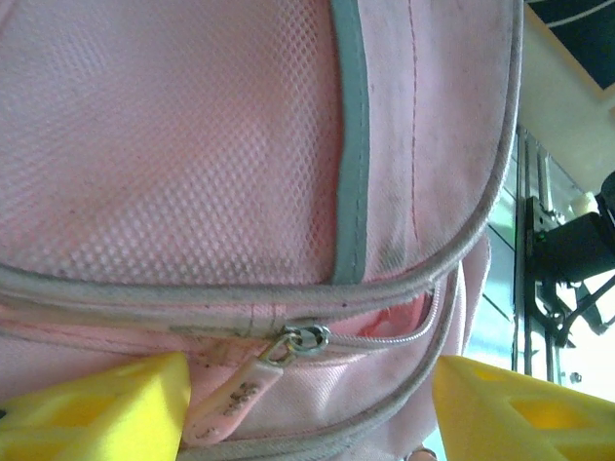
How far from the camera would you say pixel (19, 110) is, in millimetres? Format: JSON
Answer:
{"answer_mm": 75}
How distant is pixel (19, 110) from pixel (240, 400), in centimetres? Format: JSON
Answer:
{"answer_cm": 7.7}
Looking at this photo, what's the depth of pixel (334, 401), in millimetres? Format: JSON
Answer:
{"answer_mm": 112}
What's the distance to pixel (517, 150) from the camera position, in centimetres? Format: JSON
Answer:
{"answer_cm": 56.9}
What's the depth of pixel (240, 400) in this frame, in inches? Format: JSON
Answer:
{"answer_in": 3.5}
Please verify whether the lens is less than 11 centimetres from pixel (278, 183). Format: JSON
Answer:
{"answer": true}
